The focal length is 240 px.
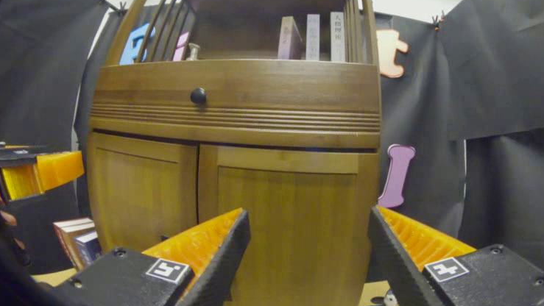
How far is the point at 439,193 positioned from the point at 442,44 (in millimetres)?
914

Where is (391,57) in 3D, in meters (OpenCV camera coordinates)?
(0.569, -0.516, 0.939)

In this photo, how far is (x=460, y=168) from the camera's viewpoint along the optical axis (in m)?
0.829

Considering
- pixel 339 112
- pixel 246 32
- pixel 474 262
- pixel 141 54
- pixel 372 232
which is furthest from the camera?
pixel 246 32

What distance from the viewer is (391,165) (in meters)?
0.874

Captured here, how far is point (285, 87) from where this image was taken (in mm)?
332

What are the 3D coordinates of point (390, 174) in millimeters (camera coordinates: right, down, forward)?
(476, 114, 872)

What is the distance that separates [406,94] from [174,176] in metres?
1.012

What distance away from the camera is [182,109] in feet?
1.160

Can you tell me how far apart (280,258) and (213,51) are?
2.673 feet

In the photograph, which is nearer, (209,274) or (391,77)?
(209,274)

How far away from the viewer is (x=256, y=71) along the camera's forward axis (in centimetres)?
33.9

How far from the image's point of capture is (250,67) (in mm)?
341

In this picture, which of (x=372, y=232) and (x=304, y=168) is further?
(x=304, y=168)

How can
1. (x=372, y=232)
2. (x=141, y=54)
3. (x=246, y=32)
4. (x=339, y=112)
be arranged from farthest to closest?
(x=246, y=32)
(x=141, y=54)
(x=339, y=112)
(x=372, y=232)

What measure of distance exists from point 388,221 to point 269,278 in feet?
1.012

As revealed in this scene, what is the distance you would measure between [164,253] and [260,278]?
0.318m

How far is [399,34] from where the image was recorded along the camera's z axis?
0.951 metres

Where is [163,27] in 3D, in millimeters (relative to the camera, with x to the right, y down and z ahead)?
(-377, -440, 612)

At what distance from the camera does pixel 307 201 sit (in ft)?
1.094

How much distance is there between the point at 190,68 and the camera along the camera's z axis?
1.167ft

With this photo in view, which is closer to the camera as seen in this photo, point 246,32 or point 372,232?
point 372,232
